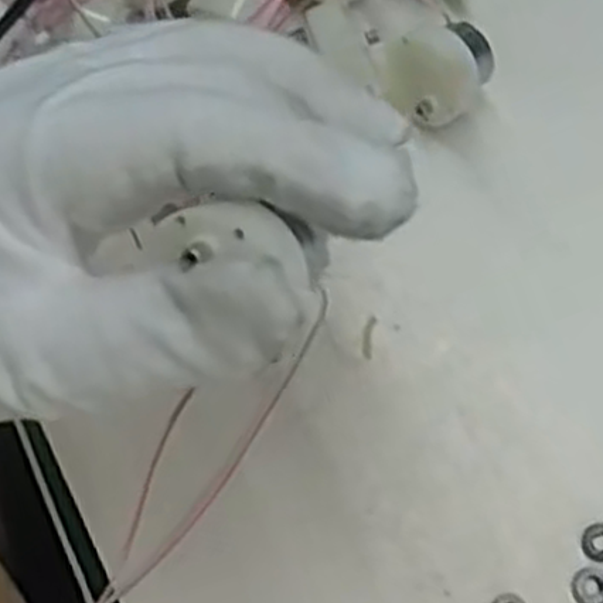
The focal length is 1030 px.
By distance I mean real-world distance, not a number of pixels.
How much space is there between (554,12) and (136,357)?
0.245m

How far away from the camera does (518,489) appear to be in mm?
294

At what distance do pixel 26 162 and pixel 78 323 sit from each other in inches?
1.32

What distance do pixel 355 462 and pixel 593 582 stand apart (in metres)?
0.074

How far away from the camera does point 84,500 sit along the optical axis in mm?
319

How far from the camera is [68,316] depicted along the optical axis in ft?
0.675

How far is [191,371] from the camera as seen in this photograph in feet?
0.644

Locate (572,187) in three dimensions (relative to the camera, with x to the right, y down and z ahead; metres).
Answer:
(0.093, -0.039, 0.346)

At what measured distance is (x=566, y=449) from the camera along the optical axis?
298mm

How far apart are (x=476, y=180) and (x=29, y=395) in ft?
0.631

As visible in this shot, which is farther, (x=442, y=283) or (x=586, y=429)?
(x=442, y=283)

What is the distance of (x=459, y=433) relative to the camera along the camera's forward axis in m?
0.305

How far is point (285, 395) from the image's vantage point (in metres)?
0.311

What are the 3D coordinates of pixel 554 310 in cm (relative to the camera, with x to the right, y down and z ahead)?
(8.1, 0.3, 32.3)

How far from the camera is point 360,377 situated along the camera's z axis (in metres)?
0.316

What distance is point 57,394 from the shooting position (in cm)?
20.7

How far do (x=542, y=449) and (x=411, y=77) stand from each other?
0.130 metres

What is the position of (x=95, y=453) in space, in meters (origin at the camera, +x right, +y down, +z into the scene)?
(-0.059, 0.044, 0.316)

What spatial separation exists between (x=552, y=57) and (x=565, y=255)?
8.3 centimetres
